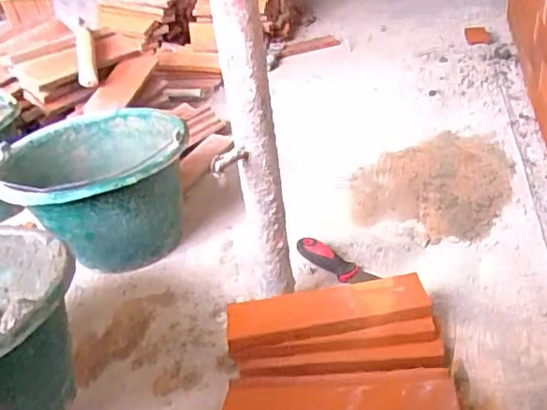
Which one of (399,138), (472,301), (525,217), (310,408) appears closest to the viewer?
(310,408)

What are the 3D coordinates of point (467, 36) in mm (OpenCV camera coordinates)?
(567, -493, 1552)

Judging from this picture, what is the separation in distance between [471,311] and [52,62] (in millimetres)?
941

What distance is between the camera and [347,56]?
5.307 ft

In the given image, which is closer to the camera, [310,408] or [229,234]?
[310,408]

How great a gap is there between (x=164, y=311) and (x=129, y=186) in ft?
0.571

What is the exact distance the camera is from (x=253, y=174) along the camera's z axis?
59.5 cm

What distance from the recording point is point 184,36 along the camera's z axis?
1825 mm

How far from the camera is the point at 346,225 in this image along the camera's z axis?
88.4 cm

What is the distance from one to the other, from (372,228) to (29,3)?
5.395 feet

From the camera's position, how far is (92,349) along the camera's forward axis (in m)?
0.734

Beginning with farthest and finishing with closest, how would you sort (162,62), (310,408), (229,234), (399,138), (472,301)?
1. (162,62)
2. (399,138)
3. (229,234)
4. (472,301)
5. (310,408)

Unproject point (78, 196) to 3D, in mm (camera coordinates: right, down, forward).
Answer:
(-241, -9, 750)

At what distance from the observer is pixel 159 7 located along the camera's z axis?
1.773 m

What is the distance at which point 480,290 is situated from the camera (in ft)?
2.253

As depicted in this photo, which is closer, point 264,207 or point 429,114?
point 264,207

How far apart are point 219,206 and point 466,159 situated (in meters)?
0.468

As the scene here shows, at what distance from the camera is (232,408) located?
52.4cm

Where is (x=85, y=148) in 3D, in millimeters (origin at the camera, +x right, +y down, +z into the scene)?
(-301, -91, 981)

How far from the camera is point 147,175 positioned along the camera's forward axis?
0.769 meters

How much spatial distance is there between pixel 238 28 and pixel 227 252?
0.425 metres

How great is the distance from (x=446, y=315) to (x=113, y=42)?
35.89 inches

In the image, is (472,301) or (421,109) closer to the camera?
(472,301)
